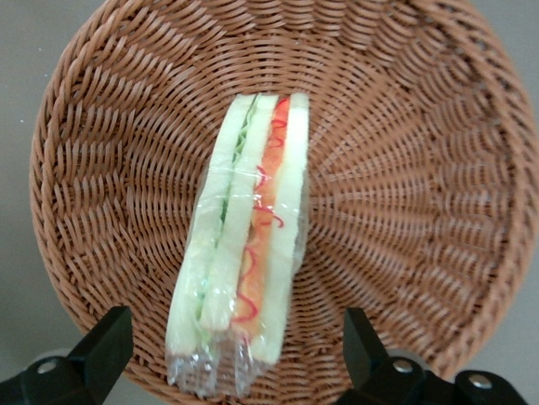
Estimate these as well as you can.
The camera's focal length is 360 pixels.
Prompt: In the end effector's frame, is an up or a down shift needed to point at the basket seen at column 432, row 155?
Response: Go up.

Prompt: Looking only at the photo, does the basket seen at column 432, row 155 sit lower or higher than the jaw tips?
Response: In the photo, the basket seen at column 432, row 155 appears higher than the jaw tips.

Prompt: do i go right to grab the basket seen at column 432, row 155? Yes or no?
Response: Yes

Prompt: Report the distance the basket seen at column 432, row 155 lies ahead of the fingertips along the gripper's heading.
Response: 3.4 in or so.

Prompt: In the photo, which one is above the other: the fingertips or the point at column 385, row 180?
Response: In the photo, the point at column 385, row 180 is above the fingertips.

